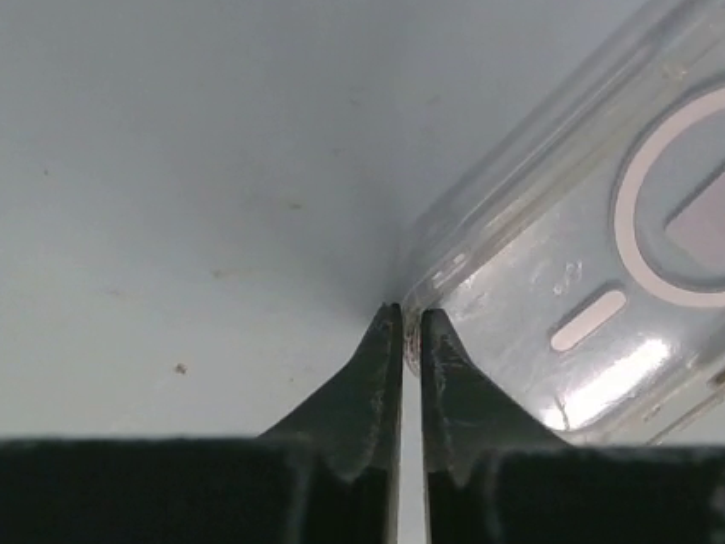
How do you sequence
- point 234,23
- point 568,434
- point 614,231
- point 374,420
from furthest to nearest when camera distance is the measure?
point 568,434 → point 614,231 → point 234,23 → point 374,420

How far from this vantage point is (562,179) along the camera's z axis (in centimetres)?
13.5

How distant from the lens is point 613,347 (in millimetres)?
157

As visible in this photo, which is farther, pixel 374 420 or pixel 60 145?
pixel 60 145

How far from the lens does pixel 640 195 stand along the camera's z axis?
0.14 m

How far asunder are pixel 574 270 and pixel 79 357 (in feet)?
0.37

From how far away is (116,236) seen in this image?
0.14 metres

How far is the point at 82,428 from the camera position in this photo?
0.536 ft

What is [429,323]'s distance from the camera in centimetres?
13.3

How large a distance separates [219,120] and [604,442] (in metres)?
0.12

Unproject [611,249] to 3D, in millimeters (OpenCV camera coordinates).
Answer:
(56, -5, 144)

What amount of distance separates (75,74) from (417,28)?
0.205 ft

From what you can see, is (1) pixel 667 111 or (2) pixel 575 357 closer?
(1) pixel 667 111

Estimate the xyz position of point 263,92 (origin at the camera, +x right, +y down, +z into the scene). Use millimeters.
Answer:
(-19, -34, 125)

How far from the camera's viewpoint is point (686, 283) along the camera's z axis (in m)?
0.15

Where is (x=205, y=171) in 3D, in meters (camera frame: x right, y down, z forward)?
(-0.031, -0.020, 0.133)

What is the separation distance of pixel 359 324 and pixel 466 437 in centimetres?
7.5

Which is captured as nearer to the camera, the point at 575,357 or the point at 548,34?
the point at 548,34

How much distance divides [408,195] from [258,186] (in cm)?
3.0

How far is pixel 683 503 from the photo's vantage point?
0.03 m

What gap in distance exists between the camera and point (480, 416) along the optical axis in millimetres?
86

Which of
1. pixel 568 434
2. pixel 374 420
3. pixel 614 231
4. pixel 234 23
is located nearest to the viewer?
pixel 374 420
